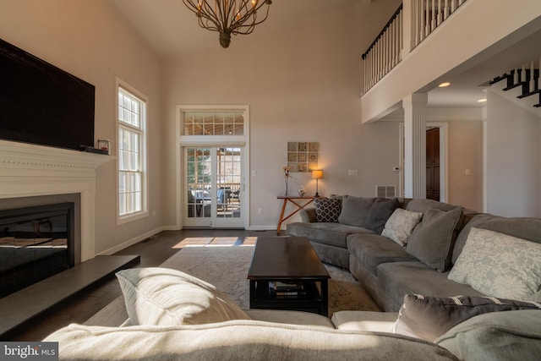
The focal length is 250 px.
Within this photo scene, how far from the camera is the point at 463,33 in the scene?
2.55m

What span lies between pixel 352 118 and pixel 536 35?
10.1 feet

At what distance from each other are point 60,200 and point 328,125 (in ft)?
15.6

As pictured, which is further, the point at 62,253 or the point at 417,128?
the point at 417,128

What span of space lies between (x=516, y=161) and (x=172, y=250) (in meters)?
5.74

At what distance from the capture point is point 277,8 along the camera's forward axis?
4.77m

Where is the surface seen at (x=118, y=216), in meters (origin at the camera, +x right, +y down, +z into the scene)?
(-2.34, 0.55, 3.86)

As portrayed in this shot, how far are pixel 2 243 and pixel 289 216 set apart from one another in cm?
424

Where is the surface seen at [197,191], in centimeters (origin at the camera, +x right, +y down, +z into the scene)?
(-164, 25, 562)

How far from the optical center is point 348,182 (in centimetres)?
553

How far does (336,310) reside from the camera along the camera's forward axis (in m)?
2.12

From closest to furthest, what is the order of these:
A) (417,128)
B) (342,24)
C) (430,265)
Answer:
(430,265)
(417,128)
(342,24)

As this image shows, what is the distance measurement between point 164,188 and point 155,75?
2.35 meters

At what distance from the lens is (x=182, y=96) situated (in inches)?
213

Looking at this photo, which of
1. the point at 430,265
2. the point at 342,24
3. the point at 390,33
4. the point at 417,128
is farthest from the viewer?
the point at 342,24

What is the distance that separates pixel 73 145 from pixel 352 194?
488 cm

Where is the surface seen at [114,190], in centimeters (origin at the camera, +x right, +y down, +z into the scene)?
(-235, 15, 377)

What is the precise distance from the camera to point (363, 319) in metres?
1.17

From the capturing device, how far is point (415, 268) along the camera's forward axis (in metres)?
1.92

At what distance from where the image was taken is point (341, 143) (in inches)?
217

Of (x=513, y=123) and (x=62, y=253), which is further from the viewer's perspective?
(x=513, y=123)

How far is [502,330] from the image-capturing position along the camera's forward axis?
0.44 m

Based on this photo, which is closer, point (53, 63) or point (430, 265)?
point (430, 265)
